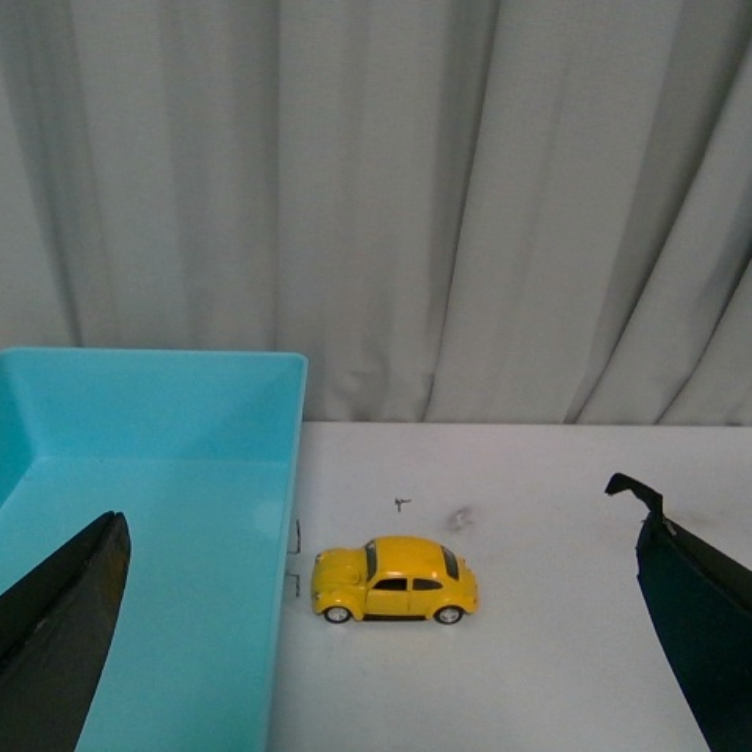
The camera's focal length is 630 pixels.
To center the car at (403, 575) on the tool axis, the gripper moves 45mm to the right and 216mm down.
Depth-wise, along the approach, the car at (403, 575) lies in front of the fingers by 189mm.
